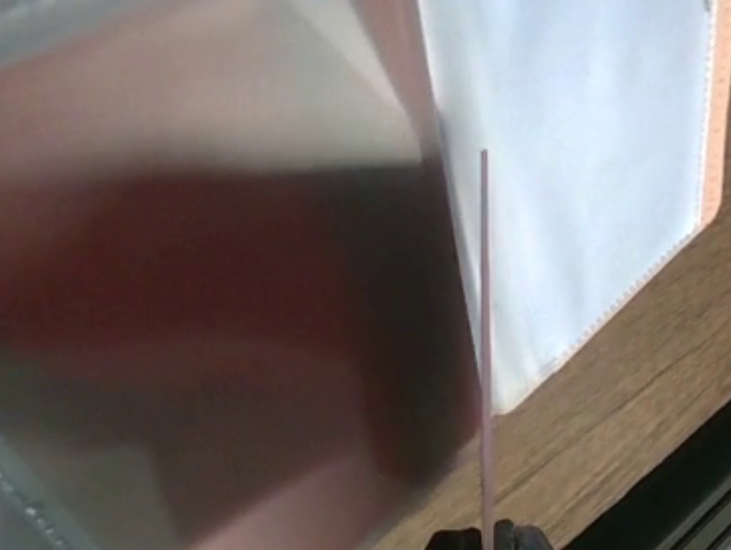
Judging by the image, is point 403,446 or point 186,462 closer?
point 186,462

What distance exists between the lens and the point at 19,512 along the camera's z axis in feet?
0.265

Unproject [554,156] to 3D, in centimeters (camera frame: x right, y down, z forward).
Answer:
(2.9, -1.8, 12.0)

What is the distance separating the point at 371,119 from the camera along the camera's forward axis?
88mm

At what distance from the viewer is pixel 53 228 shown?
0.070 metres

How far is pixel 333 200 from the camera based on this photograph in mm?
89

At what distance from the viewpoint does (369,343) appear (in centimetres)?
10.4

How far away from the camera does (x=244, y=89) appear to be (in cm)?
7.5

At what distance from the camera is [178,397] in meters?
0.086

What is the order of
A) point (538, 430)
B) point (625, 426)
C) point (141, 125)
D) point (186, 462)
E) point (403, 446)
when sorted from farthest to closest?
point (625, 426)
point (538, 430)
point (403, 446)
point (186, 462)
point (141, 125)

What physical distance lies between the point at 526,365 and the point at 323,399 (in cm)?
5.0

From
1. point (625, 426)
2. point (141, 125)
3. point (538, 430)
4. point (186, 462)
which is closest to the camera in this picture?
point (141, 125)

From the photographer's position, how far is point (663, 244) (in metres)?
0.156

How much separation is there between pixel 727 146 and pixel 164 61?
0.139 metres

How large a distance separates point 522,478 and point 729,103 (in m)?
0.093

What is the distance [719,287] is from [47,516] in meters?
0.171

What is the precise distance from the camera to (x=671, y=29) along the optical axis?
12.6 cm

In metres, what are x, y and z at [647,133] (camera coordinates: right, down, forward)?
(0.049, -0.025, 0.134)

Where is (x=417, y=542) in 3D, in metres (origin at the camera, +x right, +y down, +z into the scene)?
(0.010, 0.053, 0.155)

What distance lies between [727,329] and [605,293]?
0.289 ft

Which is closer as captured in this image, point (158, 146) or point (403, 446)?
point (158, 146)

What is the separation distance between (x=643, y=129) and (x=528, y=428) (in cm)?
6.7
